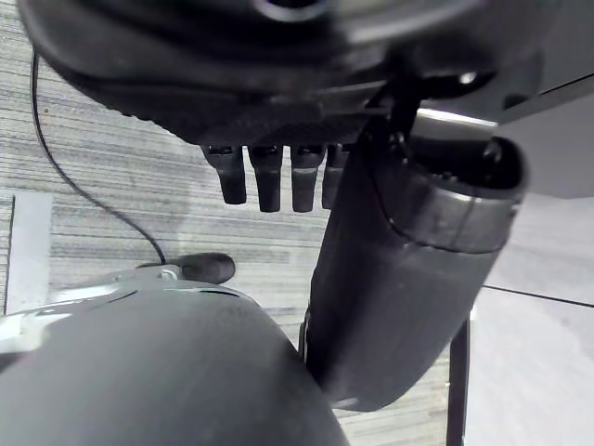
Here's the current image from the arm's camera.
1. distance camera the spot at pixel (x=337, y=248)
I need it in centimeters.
6.2 cm
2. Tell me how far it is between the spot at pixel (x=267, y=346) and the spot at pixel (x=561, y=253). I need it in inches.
31.1 in
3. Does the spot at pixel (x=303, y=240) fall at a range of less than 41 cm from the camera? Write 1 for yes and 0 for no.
0
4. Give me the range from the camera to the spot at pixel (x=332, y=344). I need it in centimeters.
7.0 cm
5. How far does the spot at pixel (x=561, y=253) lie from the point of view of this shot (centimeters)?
63.0 cm
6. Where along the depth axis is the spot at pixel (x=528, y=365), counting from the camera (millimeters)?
680 mm
